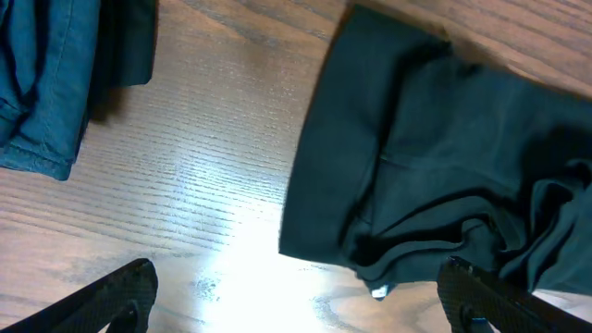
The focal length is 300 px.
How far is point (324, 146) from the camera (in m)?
0.25
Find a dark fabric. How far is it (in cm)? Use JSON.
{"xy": [442, 170], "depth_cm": 25.3}
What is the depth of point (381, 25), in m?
0.22
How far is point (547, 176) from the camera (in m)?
0.27
